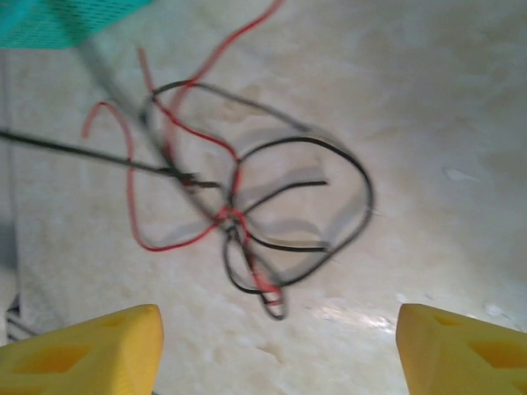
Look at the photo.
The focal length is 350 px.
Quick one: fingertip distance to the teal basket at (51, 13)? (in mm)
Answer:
346 millimeters.
